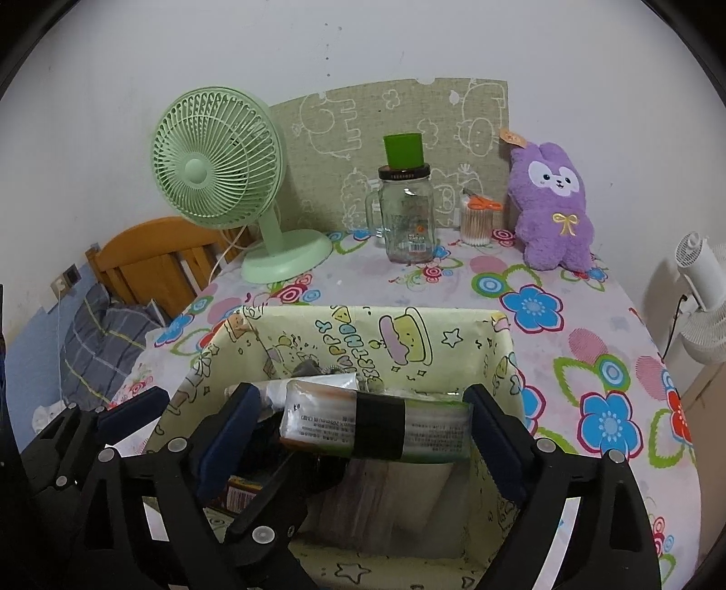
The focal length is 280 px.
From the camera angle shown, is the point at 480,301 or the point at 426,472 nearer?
the point at 426,472

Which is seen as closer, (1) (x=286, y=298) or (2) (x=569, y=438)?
(2) (x=569, y=438)

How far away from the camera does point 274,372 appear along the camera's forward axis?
9.26 inches

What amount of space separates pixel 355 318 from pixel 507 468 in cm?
13.2

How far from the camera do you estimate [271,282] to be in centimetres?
43.5

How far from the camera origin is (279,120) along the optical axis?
16.78 inches

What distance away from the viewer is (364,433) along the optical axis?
91mm

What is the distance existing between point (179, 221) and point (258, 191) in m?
0.422

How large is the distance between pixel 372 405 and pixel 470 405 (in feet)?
0.135

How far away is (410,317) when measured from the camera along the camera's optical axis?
0.566 feet

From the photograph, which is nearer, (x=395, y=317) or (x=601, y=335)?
(x=395, y=317)

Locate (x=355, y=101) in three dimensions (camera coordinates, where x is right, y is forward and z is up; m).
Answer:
(-0.010, 0.385, 0.363)

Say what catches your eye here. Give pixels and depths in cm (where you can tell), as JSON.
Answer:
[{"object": "green desk fan", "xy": [218, 173], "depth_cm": 28.5}, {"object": "purple plush bunny", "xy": [554, 209], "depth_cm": 31.0}, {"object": "yellow cartoon-print box", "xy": [454, 331], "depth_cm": 16.9}, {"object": "cotton swab tub", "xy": [477, 223], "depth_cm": 40.4}, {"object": "black band", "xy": [377, 429]}]

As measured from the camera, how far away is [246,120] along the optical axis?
0.253 metres

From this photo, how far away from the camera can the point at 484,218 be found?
39.4 cm

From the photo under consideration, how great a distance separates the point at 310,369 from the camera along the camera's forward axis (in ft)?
0.628

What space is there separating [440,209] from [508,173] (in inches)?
5.91

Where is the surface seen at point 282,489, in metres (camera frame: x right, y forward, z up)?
(-0.027, 0.079, -0.061)
